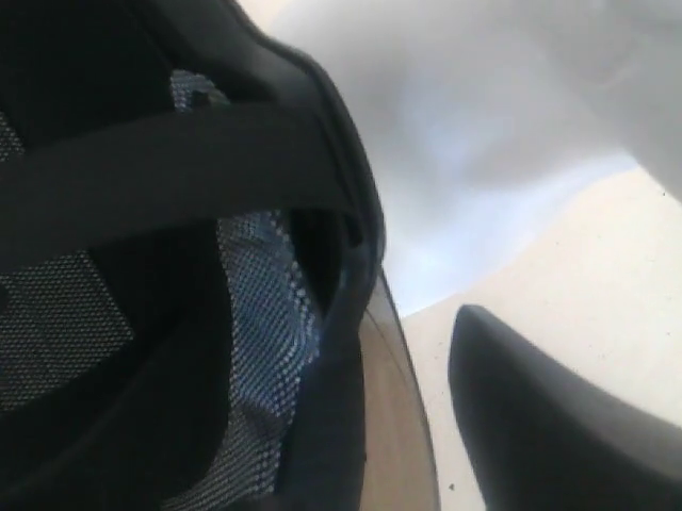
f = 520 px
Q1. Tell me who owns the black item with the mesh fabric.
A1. I can't tell who owns it from a photo.

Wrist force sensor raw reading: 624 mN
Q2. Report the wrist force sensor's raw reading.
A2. The wrist force sensor reads 624 mN.

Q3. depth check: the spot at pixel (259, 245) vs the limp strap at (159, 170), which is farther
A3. The spot at pixel (259, 245)

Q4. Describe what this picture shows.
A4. A close-up shows a black item with grey mesh fabric and a wide black band on the left, a brown edge beneath it, a blurry white sheet-like material at the upper right, and a dark blurred shape at the lower right over a pale surface.

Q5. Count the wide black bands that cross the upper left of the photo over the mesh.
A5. There is one wide black band crossing over the mesh.

